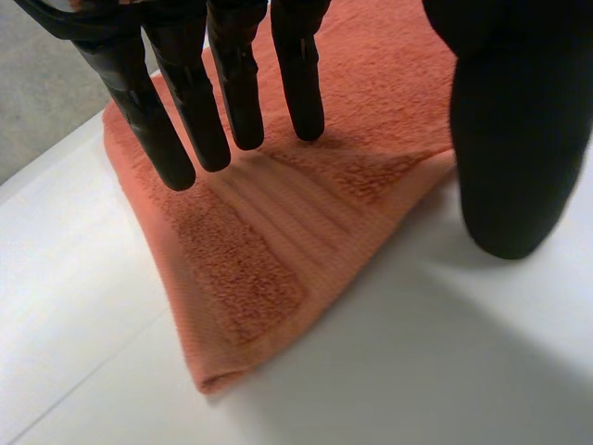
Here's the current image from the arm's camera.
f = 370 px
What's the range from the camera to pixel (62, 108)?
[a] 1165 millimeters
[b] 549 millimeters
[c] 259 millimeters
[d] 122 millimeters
b
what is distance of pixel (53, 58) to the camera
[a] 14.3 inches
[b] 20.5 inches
b
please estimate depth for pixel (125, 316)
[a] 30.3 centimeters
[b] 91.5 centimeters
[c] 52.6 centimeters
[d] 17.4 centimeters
d
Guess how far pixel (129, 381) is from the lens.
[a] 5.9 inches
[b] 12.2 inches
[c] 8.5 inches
a
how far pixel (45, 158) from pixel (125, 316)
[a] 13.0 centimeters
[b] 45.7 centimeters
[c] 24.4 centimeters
b
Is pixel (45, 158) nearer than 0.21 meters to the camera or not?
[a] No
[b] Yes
a
